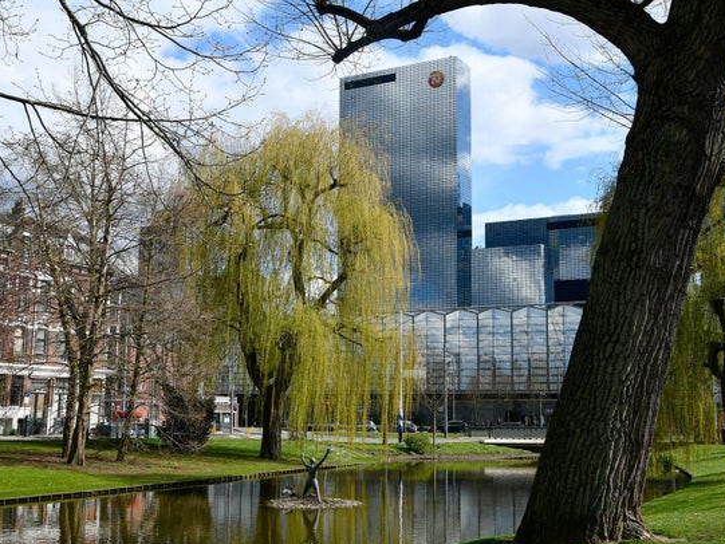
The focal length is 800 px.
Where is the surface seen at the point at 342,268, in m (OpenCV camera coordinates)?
(-0.72, -0.12, 28.45)

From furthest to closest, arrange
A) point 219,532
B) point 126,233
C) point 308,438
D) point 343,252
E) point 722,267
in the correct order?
point 308,438 > point 343,252 > point 126,233 > point 722,267 > point 219,532

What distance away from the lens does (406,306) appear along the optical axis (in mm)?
28481

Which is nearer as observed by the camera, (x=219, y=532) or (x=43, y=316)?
(x=219, y=532)

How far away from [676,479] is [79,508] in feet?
63.0

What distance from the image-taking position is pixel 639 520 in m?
7.87

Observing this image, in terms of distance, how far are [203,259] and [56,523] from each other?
13.7 meters

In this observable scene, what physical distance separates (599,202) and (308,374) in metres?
11.2

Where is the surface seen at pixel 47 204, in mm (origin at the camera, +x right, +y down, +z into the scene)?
(-3022, -649, 7646)

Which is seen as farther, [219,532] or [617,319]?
[219,532]

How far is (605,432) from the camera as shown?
24.2 feet

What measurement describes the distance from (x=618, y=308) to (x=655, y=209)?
0.96m

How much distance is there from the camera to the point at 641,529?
7.84 metres

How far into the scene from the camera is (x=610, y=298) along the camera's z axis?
749 centimetres

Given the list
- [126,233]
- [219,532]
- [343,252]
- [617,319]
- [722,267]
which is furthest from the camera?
[343,252]

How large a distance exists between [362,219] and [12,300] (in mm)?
12260

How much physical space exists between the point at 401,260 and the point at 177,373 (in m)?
9.05

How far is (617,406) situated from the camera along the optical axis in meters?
7.37

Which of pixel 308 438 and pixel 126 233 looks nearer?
pixel 126 233

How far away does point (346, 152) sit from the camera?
2869 centimetres

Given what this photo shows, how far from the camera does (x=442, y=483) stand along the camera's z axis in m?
26.7

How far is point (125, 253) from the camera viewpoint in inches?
981

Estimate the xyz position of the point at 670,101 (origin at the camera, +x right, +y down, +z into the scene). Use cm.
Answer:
(278, -154, 729)
